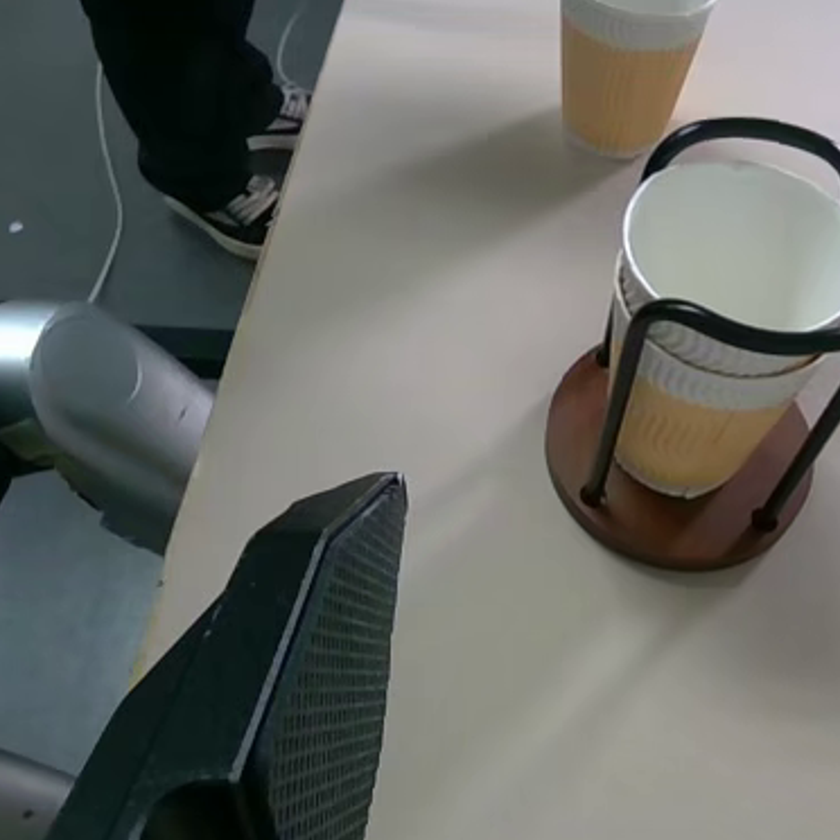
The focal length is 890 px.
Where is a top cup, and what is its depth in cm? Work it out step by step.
Location: (635, 14)
Opposite edges: (562, 13), (690, 65)
Size in pixels = √((690 - 562)² + (65 - 13)²) = 138 px
Physical size ≈ 6.0 cm
Distance from the camera = focal length × physical size / size in pixels = 890 × 6.0 / 138 = 38.7 cm
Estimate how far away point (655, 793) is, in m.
0.28
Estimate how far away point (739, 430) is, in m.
0.28
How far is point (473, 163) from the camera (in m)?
0.43
